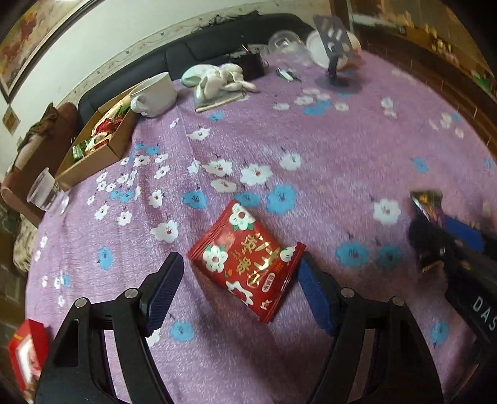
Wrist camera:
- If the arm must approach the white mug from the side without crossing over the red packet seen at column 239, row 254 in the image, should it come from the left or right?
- left
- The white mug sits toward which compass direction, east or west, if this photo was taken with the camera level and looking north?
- west
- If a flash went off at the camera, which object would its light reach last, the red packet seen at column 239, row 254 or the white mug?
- the white mug
